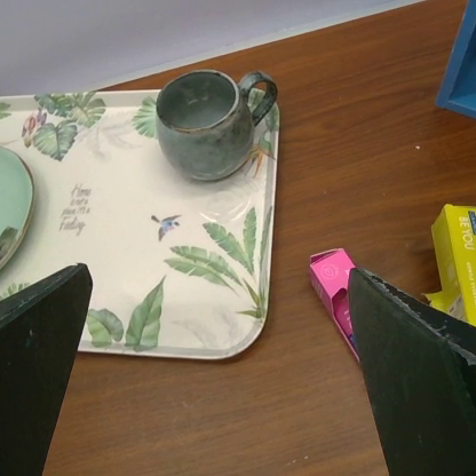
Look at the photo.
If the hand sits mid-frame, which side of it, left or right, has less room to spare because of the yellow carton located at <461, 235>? right
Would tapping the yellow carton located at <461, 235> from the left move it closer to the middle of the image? no
